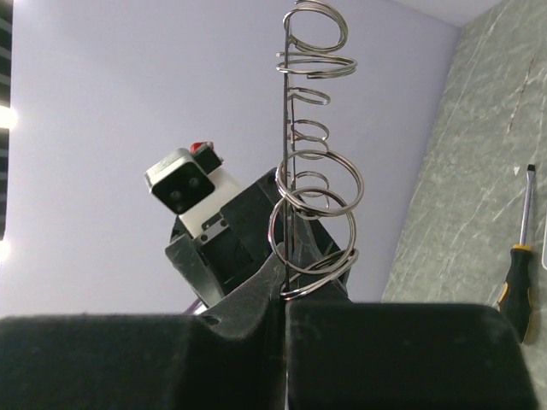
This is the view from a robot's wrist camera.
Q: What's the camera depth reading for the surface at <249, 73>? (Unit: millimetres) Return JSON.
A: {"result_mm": 756}
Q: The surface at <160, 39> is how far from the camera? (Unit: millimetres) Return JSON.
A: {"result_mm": 752}
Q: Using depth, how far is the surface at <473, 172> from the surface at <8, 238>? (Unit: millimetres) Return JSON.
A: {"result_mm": 915}
